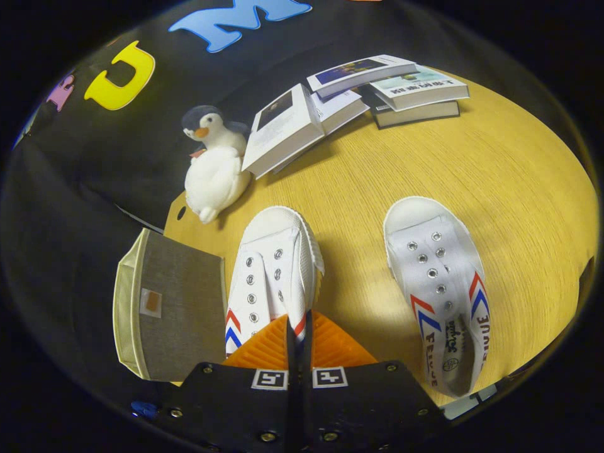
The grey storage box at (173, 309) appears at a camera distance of 22.3 centimeters.
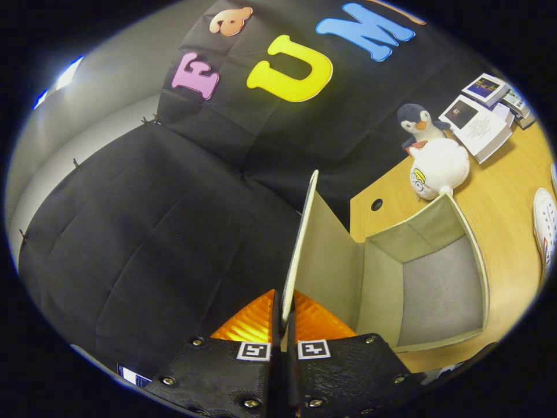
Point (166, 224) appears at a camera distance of 67.4 centimeters.
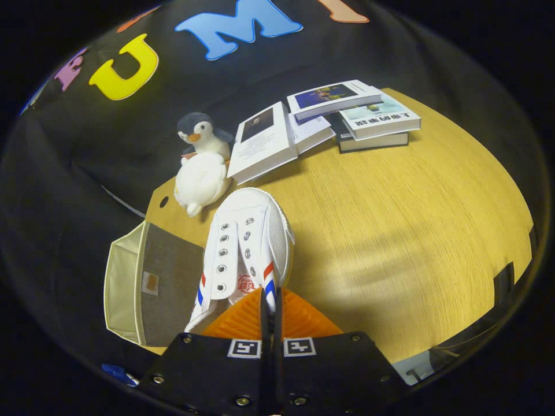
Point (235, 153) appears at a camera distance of 46.7 centimeters.
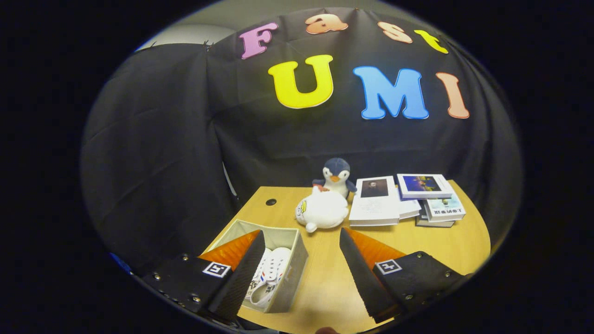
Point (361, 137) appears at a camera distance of 67.0 centimeters.
